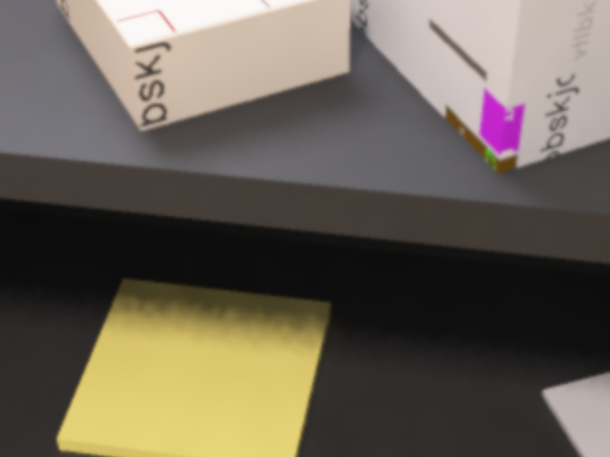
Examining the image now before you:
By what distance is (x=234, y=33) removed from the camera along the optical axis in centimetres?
35.2

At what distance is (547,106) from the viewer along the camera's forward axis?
33.3cm

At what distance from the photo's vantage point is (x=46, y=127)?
36.1 centimetres

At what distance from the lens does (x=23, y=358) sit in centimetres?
55.8
